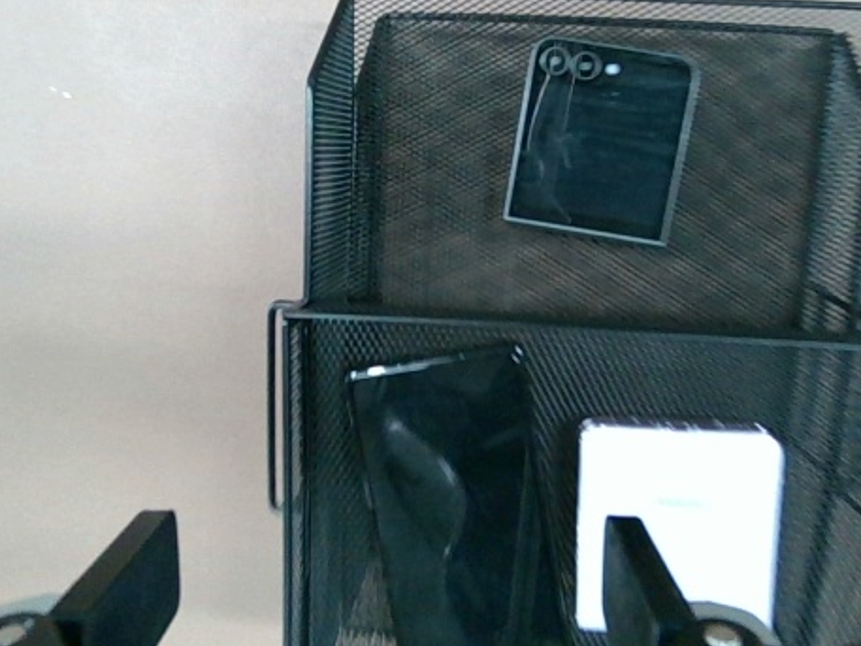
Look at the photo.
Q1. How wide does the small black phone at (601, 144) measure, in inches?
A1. 2.8 in.

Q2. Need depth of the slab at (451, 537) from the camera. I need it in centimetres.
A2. 29.2 cm.

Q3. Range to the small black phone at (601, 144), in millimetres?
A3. 320 mm.

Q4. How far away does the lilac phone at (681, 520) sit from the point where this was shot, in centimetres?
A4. 27.8 cm.

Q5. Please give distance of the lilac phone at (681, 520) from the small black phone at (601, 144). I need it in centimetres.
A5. 15.8 cm.

